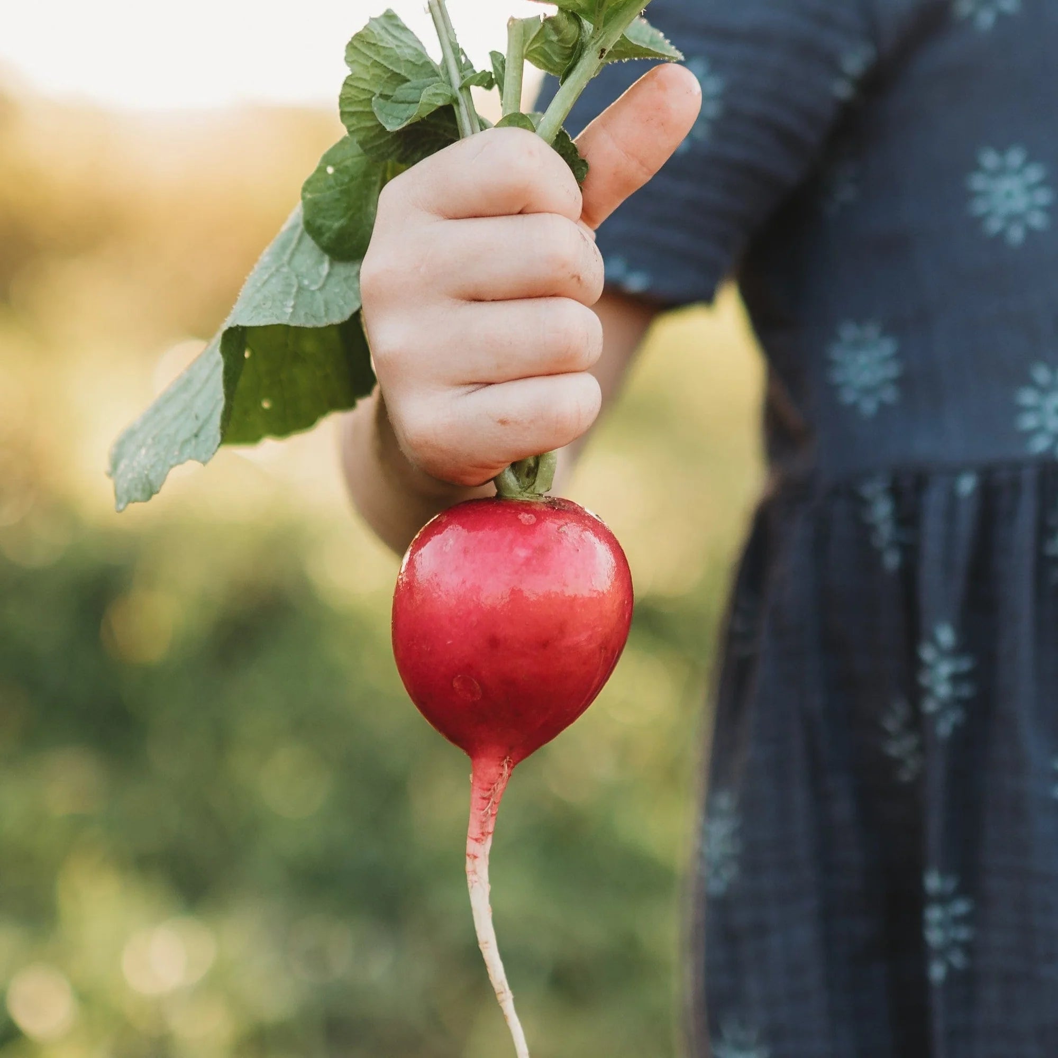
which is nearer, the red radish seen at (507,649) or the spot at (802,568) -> The red radish seen at (507,649)
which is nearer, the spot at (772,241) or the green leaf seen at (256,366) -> The green leaf seen at (256,366)
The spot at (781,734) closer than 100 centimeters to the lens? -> Yes
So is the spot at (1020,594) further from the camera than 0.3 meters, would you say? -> Yes
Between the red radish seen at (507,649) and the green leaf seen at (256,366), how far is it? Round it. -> 4 inches
